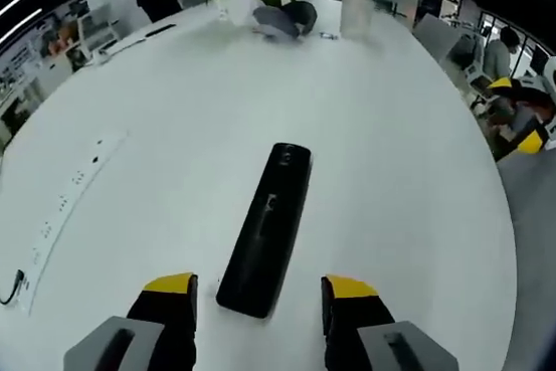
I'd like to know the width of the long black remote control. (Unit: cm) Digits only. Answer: 4.1
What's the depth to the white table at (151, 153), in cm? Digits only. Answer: 22.3
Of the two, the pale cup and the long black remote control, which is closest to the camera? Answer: long black remote control
